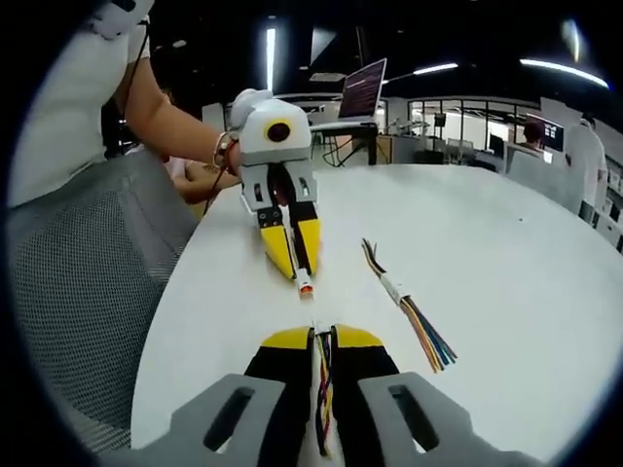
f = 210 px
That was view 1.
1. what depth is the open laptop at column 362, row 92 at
0.611 metres
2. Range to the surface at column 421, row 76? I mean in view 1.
3.682 metres
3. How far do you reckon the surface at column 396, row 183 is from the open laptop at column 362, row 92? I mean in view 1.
0.426 metres
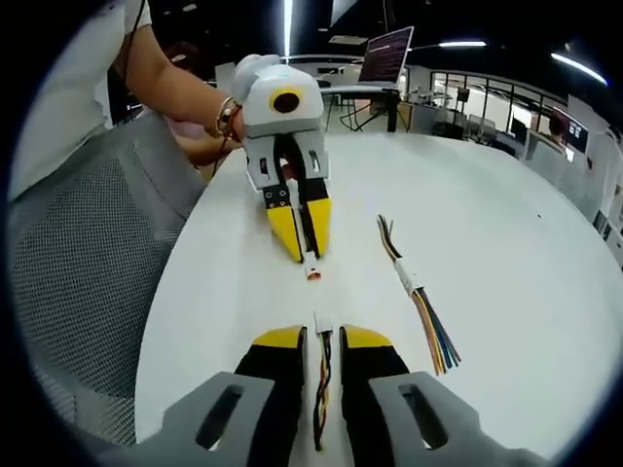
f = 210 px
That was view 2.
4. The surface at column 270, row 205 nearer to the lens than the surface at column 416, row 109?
yep
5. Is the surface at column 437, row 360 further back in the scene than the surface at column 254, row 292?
nope
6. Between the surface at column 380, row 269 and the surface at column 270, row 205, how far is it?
0.107 metres
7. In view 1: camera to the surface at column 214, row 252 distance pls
0.238 metres
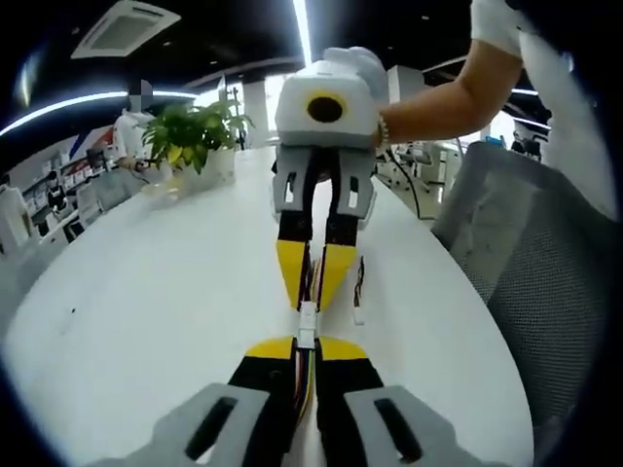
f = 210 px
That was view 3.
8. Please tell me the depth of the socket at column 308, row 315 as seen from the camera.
0.132 metres
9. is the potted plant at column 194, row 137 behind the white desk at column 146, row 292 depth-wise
yep
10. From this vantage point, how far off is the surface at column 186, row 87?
3.724 metres
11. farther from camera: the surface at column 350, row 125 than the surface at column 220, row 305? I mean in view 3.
nope
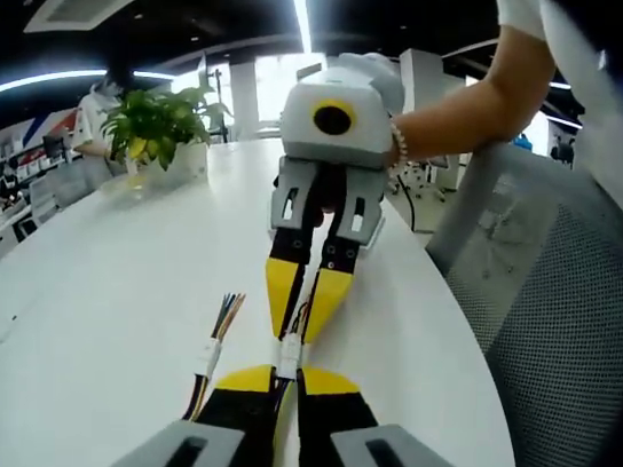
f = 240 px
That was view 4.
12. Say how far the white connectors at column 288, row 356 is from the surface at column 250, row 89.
5.881 metres
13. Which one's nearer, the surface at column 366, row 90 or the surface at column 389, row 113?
the surface at column 366, row 90
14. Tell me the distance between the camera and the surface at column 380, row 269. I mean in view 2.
0.164 metres
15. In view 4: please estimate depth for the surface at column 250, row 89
4.735 metres
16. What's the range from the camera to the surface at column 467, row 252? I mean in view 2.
0.173 metres
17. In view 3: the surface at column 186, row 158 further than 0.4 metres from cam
yep
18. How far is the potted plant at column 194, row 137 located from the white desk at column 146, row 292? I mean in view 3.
0.500 metres
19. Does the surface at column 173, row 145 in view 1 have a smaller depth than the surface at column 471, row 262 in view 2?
nope
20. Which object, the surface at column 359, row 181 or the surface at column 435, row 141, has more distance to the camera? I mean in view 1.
the surface at column 435, row 141
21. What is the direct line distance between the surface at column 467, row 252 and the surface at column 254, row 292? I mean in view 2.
0.206 metres
